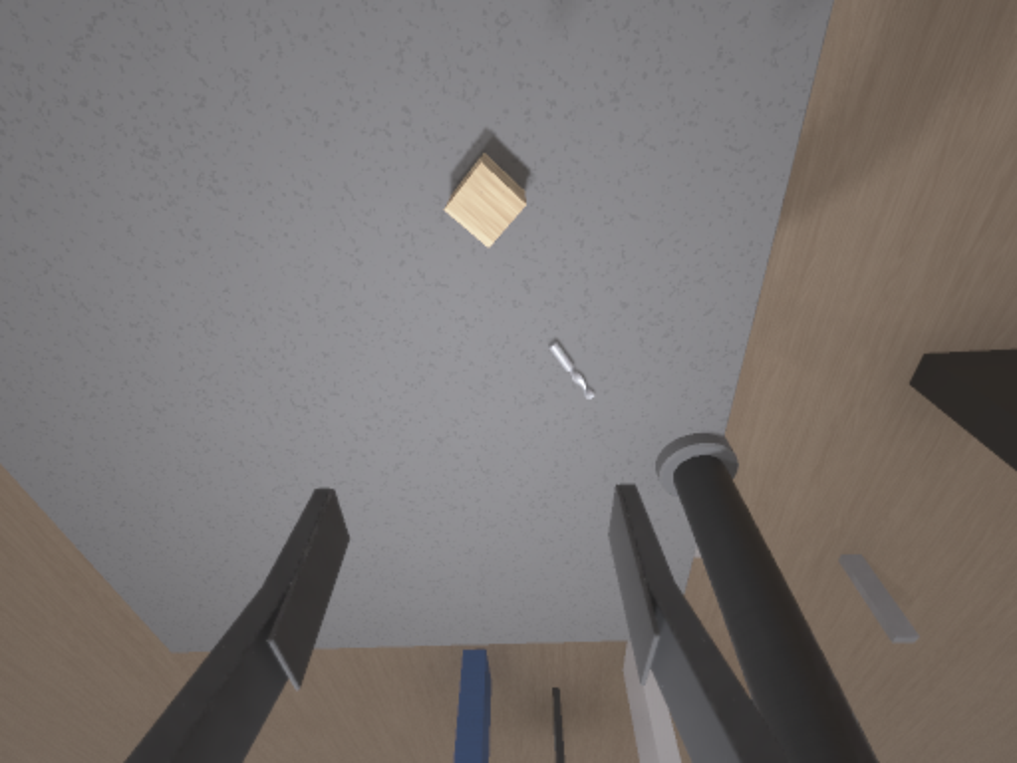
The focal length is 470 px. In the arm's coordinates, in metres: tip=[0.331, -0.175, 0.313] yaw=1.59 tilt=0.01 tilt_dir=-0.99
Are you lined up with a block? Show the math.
Block: pixel (485, 201)
Spot straight below the gripper: (499, 219)
Error right in the picture ≈ -0.010 m
Error up in the picture ≈ 0.013 m
Picture right, in the arm's axes = (cos(yaw), sin(yaw)) = (cos(1.59), sin(1.59)) = (-0.019, 1.000)
Picture up, in the arm's axes = (-sin(yaw), cos(yaw)) = (-1.000, -0.019)
Move = error right × picture right + error up × picture up = -0.010 × (-0.019, 1.000) + 0.013 × (-1.000, -0.019) = (-0.013, -0.010) m
New position = tip + move = (0.331, -0.175) + (-0.013, -0.010) = (0.318, -0.185) m
Distance to move = √((-0.013)² + (-0.010)²) = 0.016 m
Lined up (within 0.02 m)? 0.016 < 0.02, so yes
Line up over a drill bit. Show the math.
Drill bit: pixel (571, 368)
Spot straight below the gripper: (499, 219)
Error right in the picture ≈ 0.067 m
Error up in the picture ≈ -0.158 m
Picture right, in the arm's axes = (cos(yaw), sin(yaw)) = (cos(1.59), sin(1.59)) = (-0.019, 1.000)
Picture up, in the arm's axes = (-sin(yaw), cos(yaw)) = (-1.000, -0.019)
Move = error right × picture right + error up × picture up = 0.067 × (-0.019, 1.000) + (-0.158) × (-1.000, -0.019) = (0.157, 0.070) m
New position = tip + move = (0.331, -0.175) + (0.157, 0.070) = (0.488, -0.105) m
Distance to move = √(0.157² + 0.070²) = 0.172 m
Lined up before the move (within 0.02 m)? 0.172 ≥ 0.02, so no
